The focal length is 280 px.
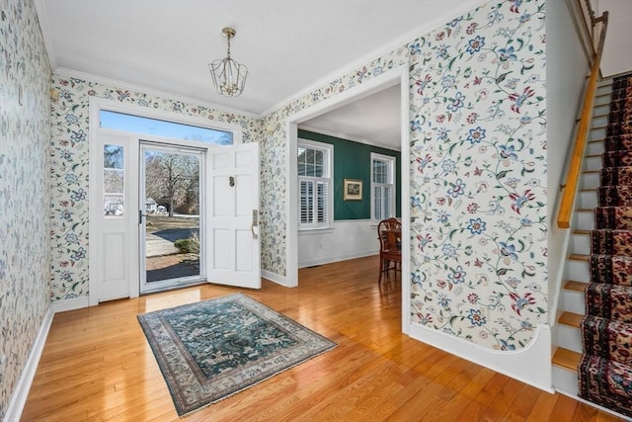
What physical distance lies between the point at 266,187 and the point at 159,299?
6.94 ft

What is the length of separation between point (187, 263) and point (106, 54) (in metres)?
3.65

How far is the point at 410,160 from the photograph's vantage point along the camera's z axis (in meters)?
2.42

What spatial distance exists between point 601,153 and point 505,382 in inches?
97.9

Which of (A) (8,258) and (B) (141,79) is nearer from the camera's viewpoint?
(A) (8,258)

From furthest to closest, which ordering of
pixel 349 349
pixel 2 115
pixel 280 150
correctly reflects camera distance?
pixel 280 150 > pixel 349 349 > pixel 2 115

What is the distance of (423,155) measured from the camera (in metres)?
2.34

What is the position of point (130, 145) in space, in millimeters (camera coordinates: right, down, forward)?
(-2318, -816, 3486)

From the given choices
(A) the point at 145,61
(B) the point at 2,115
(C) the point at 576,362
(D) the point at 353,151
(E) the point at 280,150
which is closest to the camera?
(B) the point at 2,115

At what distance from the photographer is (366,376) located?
1.89 metres

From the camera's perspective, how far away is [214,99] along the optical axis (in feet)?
12.9

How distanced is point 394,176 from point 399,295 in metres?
4.18

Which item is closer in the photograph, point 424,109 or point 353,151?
point 424,109

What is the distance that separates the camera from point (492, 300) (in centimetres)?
195

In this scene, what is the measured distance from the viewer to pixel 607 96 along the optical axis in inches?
130

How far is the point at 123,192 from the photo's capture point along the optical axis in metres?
3.47

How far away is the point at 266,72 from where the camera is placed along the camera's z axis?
3.19 m

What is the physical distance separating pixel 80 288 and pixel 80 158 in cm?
147

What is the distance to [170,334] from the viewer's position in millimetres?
2473

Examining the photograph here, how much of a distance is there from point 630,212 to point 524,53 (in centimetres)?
149

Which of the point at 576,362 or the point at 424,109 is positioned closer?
the point at 576,362

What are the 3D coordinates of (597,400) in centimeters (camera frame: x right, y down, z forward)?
(156, 105, 154)

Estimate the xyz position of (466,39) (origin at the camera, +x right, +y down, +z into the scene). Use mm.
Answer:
(1125, -1283, 2080)
